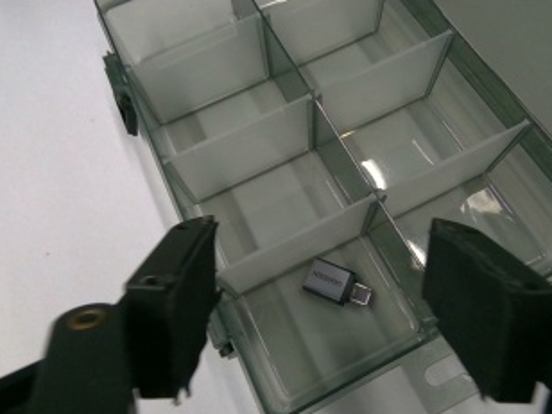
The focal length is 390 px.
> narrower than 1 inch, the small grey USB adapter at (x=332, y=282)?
yes
